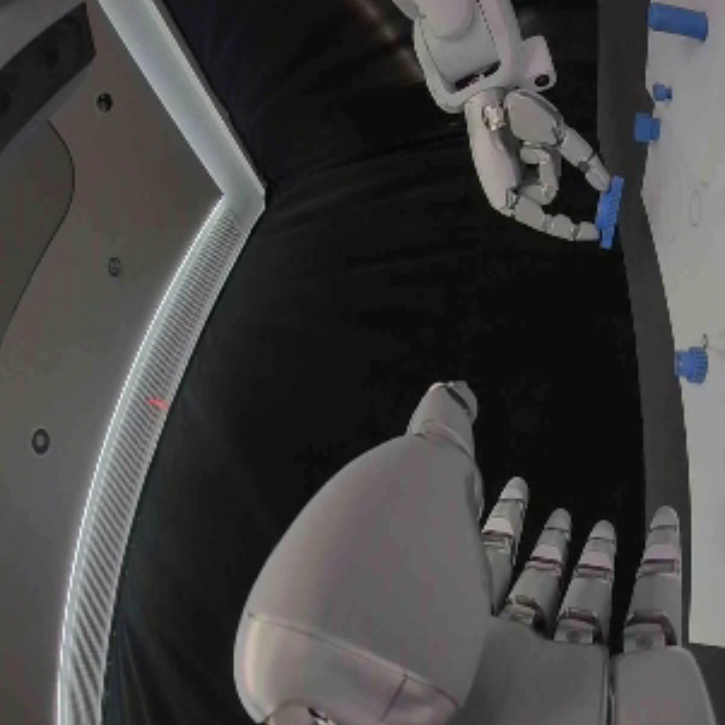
1. How far off is the surface at (581, 321) from whoever took this picture, in inches? Just the number.
23.3
2. What distance separates the surface at (336, 451) from the camera, in inches? Just the number.
29.9
3. For this image, determine the depth of the surface at (295, 429). Measure in inches. Just the number.
33.6
4. What's the range from the camera to the surface at (314, 114), in inches? Just the number.
52.5
5. So how far is the surface at (280, 177) from the surface at (295, 429), in inches? Just the number.
47.1
6. What's the depth of the surface at (280, 177) in this frame, in inches? Just the number.
63.0
